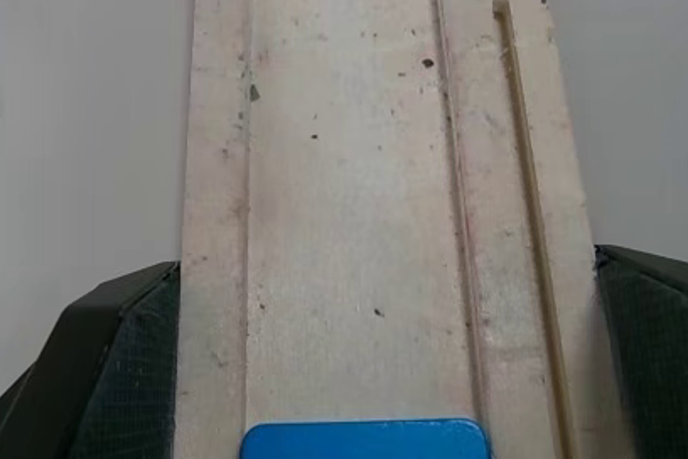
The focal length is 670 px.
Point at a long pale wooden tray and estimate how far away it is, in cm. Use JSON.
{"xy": [388, 247], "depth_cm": 10.3}
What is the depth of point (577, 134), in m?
0.11
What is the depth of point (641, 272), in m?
0.09
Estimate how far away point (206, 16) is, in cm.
11.5
